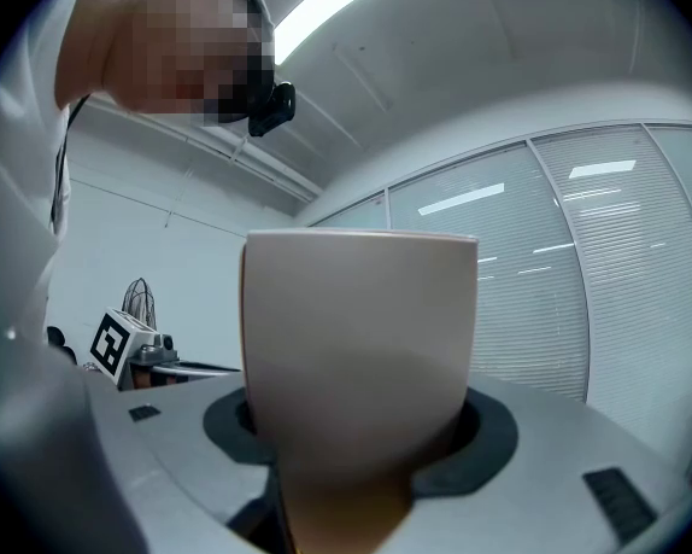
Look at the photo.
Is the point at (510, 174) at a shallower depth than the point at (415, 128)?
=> Yep.
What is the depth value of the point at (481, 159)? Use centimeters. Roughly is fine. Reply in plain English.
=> The depth at the point at (481, 159) is 91 cm.
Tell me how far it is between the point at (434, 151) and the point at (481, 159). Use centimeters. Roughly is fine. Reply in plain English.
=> From the point at (434, 151) to the point at (481, 159) it is 39 cm.
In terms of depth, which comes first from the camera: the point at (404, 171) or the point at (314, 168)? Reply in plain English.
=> Comparing the point at (404, 171) with the point at (314, 168), the nearer to the camera is the point at (404, 171).
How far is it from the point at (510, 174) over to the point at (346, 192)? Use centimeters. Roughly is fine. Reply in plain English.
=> The distance of the point at (510, 174) from the point at (346, 192) is about 142 cm.
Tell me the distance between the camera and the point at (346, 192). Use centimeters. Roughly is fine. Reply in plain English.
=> The point at (346, 192) appears at a camera distance of 175 cm.
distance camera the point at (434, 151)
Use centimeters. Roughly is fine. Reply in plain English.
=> The point at (434, 151) appears at a camera distance of 117 cm.
